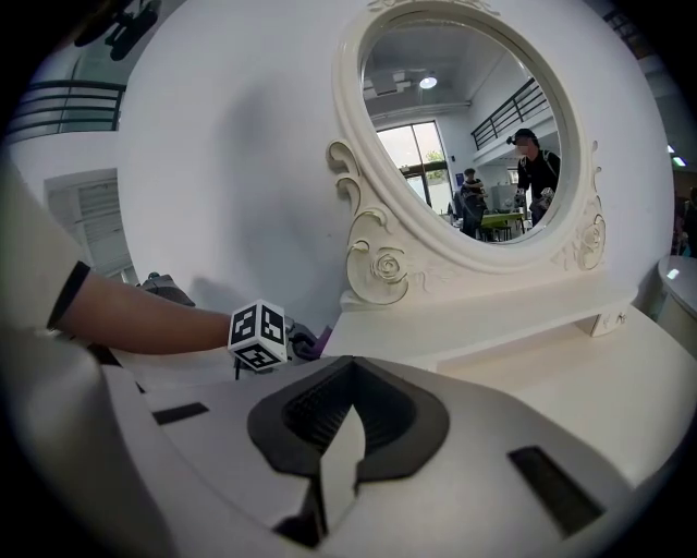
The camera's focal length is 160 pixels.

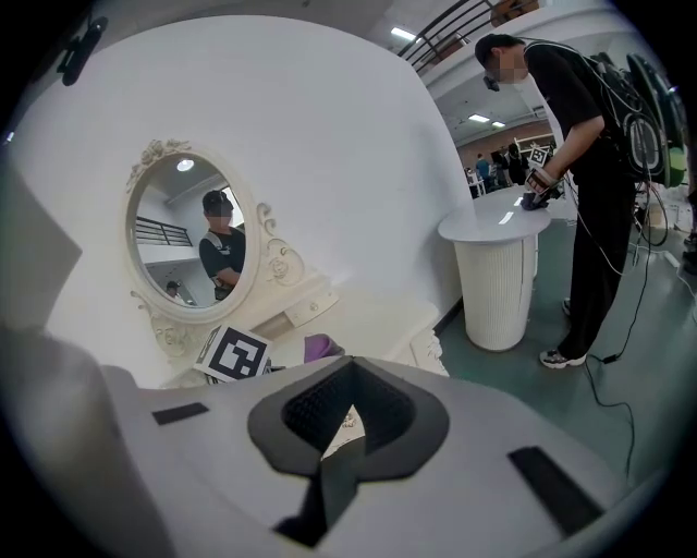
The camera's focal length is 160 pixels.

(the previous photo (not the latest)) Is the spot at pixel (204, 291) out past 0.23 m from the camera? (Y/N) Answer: Y
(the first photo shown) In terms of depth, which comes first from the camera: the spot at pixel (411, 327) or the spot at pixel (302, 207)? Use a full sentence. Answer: For the spot at pixel (411, 327) versus the spot at pixel (302, 207), closer to the camera is the spot at pixel (411, 327).
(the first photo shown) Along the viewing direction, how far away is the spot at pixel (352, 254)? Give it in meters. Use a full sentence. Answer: From the lens, the spot at pixel (352, 254) is about 0.307 m away.
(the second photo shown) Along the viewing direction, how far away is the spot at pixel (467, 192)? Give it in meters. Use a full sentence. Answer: Relative to the camera, the spot at pixel (467, 192) sits at a depth of 1.157 m.
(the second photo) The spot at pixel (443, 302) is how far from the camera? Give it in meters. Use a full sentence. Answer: The z-distance from the camera to the spot at pixel (443, 302) is 1.148 m.
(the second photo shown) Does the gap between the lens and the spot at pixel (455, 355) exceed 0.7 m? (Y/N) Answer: Y
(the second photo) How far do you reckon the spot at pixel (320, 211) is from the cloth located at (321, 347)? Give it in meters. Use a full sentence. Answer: The vector from the spot at pixel (320, 211) to the cloth located at (321, 347) has a length of 0.549 m.
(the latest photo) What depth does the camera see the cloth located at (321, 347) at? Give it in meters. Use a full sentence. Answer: Along the camera's viewing axis, the cloth located at (321, 347) is 0.276 m out.
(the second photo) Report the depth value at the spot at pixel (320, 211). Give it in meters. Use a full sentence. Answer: Measured from the camera, the spot at pixel (320, 211) is 0.651 m away.
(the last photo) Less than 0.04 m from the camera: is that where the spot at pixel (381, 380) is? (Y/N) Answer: N
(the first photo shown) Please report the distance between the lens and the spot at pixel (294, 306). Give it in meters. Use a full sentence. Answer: The camera depth at the spot at pixel (294, 306) is 0.426 m.
